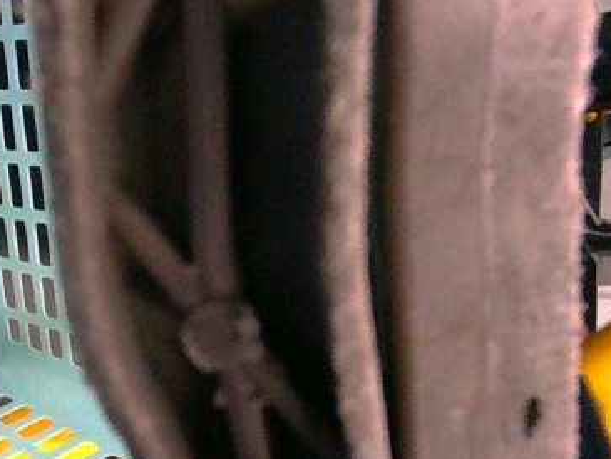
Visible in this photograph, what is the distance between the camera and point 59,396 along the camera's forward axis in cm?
31.0

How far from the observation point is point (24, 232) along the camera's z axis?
311 millimetres

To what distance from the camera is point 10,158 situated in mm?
301

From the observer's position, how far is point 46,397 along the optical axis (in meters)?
0.312

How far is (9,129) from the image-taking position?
29.8cm

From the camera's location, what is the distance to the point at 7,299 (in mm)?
328
